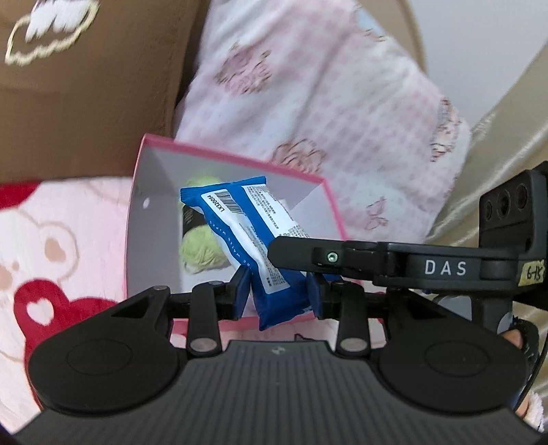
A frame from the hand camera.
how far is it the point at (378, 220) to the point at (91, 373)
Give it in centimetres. 53.1cm.
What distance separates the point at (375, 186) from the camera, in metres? 0.475m.
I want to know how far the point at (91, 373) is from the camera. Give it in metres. 0.039m.
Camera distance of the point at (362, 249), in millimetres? 87mm.
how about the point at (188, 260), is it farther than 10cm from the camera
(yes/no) Yes.
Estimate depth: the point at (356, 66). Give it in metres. 0.327m.
